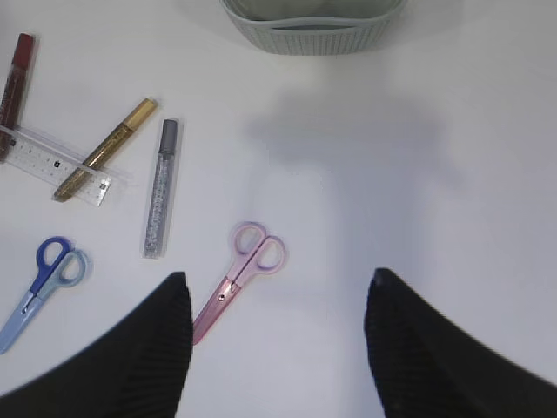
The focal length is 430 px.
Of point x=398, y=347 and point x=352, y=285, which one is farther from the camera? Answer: Point x=352, y=285
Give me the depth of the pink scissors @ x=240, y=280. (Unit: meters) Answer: About 0.386 meters
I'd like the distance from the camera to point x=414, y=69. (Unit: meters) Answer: About 0.392 meters
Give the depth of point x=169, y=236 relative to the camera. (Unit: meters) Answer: About 0.402 meters
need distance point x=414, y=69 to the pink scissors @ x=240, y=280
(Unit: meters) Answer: About 0.249 meters
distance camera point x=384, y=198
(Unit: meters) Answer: About 0.384 meters
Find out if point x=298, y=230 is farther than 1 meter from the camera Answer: No
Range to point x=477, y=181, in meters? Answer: About 0.377 meters
